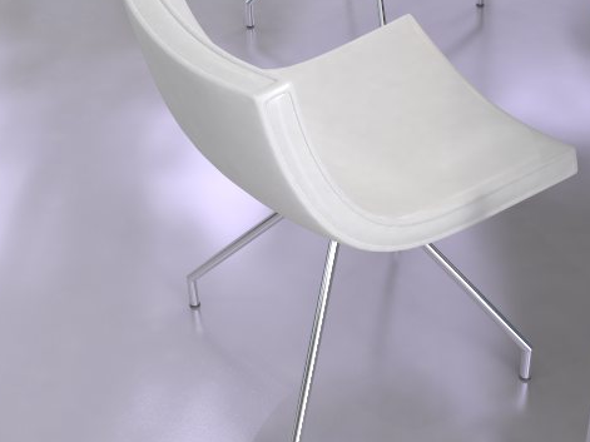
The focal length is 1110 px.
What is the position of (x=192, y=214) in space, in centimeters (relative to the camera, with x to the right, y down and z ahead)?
(-23, -1, 250)

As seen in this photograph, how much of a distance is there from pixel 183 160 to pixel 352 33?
2.36 ft

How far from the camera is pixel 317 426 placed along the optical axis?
2026 mm

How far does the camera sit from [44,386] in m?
2.12

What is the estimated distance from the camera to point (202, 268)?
86.1 inches

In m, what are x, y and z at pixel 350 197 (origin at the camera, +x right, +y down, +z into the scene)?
(0.09, -0.04, 1.74)

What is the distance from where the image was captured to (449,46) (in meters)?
3.01

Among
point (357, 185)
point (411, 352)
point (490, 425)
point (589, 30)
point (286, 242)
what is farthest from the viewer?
point (589, 30)

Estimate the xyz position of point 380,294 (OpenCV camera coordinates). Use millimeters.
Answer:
(172, 148, 2278)

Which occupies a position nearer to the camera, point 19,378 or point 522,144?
point 522,144

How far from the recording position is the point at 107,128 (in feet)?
9.11

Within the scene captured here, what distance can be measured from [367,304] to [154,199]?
23.3 inches

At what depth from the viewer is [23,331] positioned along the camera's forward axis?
2.24 metres

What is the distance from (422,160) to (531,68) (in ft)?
3.84

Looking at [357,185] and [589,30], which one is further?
[589,30]

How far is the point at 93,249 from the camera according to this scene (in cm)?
242

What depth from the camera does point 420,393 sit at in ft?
6.81

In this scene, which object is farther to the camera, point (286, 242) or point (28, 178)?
point (28, 178)

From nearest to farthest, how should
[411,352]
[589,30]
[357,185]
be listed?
[357,185] → [411,352] → [589,30]

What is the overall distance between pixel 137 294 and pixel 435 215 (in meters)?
0.82

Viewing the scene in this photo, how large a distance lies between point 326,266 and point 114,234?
716 millimetres

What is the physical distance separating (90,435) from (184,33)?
0.84 meters

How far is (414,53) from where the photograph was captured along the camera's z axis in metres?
2.05
